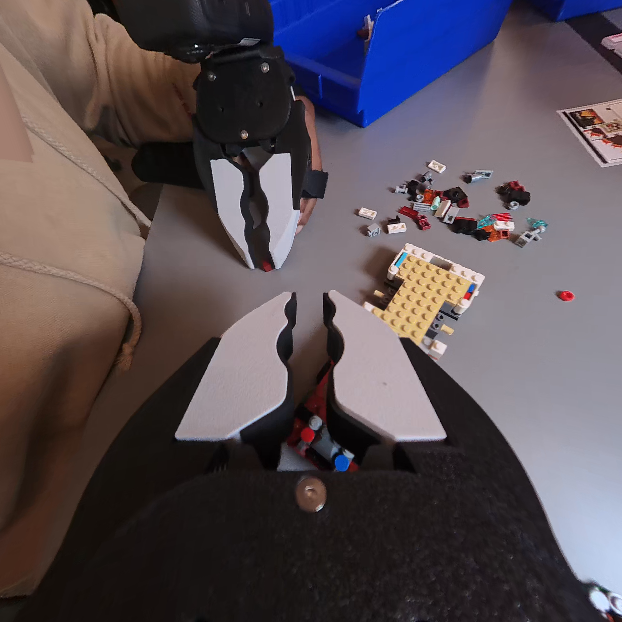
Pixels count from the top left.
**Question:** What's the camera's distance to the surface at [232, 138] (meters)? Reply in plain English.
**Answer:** Along the camera's viewing axis, the surface at [232, 138] is 0.197 meters out.

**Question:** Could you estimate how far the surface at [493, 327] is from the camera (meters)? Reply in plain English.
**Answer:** The camera is separated from the surface at [493, 327] by 0.199 meters.

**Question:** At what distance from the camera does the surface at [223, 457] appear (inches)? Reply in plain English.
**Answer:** The distance from the camera to the surface at [223, 457] is 2.4 inches.

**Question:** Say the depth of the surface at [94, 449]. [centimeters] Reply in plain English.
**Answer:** The surface at [94, 449] is at a depth of 19.5 centimeters.

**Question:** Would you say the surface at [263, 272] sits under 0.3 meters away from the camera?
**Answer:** Yes.

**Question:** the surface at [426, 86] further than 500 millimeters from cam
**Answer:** No.

